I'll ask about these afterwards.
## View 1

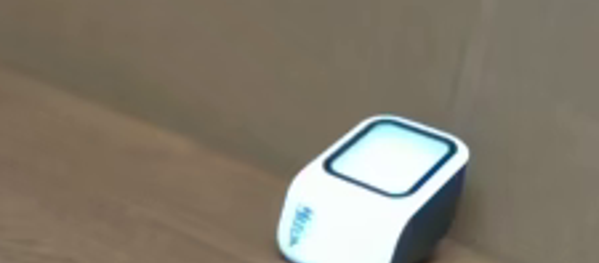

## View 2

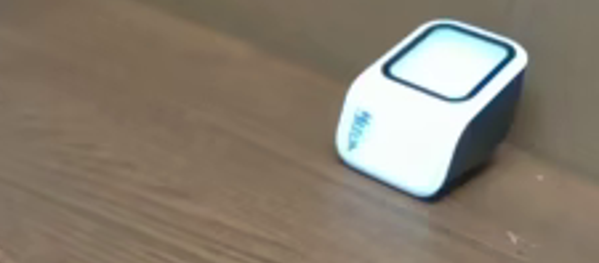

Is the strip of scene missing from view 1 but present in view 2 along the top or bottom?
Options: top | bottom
bottom
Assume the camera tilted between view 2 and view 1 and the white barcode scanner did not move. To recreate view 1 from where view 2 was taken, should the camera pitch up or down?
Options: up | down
up
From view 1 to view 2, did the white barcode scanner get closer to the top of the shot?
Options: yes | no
yes
